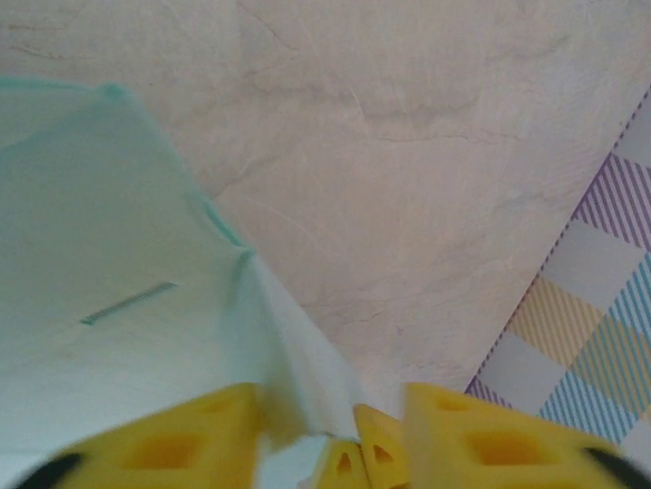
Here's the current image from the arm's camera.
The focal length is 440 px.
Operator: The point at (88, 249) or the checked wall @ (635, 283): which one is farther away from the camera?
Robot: The checked wall @ (635, 283).
